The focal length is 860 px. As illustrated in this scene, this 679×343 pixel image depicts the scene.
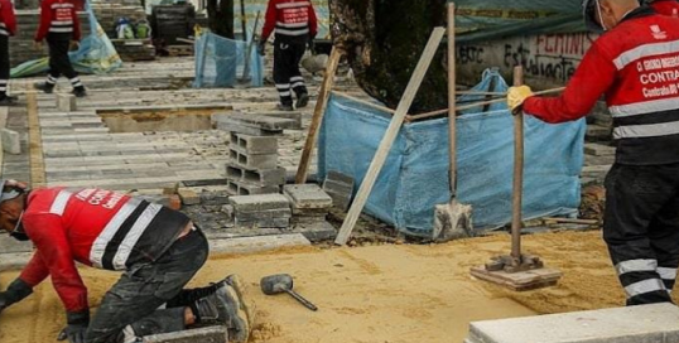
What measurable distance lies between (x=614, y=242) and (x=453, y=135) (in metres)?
2.11

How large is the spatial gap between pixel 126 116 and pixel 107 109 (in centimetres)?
37

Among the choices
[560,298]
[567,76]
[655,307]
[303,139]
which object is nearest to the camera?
[655,307]

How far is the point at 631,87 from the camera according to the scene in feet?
14.0

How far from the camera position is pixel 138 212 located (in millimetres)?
4392

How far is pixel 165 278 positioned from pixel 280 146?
17.9 ft

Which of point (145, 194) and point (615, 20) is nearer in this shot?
point (615, 20)

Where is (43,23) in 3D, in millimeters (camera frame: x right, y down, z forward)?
(-4416, -2213, 12650)

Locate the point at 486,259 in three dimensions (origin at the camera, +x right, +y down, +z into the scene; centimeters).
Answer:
(102, 61, 611)

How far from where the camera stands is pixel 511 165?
22.6 feet

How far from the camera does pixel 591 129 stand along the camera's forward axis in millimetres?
11222

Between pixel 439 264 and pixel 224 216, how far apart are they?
187cm

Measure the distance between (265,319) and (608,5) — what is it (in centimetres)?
248

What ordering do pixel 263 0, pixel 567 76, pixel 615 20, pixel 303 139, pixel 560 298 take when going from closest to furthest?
pixel 615 20
pixel 560 298
pixel 303 139
pixel 567 76
pixel 263 0

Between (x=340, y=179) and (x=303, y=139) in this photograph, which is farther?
(x=303, y=139)

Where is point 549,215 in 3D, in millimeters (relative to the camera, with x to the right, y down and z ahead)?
(1702, 352, 7125)

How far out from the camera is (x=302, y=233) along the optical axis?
21.4ft

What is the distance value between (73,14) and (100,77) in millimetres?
3885

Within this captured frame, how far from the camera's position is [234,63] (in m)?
15.5

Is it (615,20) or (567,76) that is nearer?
(615,20)

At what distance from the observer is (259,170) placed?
280 inches

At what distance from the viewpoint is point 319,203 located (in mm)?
6776

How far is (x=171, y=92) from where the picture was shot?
1423cm
